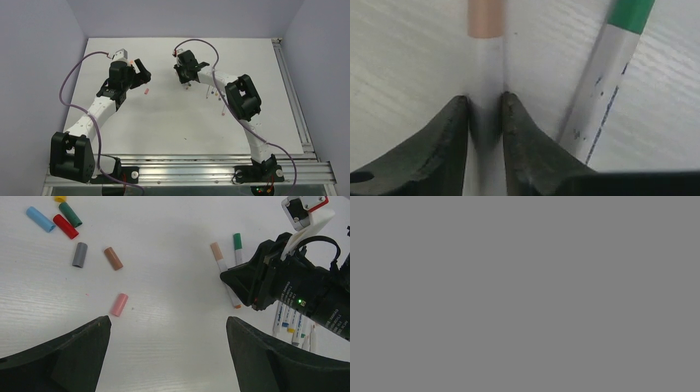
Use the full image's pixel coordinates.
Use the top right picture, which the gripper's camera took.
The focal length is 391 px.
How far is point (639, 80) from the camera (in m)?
0.146
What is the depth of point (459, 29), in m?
0.145
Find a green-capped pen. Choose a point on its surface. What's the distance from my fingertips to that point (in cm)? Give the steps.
Where the fingertips would meet: at (485, 103), depth ~ 14.9 cm
Green-capped pen: at (621, 46), depth ~ 13.6 cm
Forward = object depth - fingertip depth = 13.6 - 14.9 = -1.3 cm
Right of the fingertips ~ 4.8 cm
Down from the fingertips ~ -2.1 cm
Total distance = sqrt(forward**2 + right**2 + down**2) = sqrt((-1.3)**2 + 4.8**2 + (-2.1)**2) = 5.4 cm
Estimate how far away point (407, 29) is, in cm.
14.6
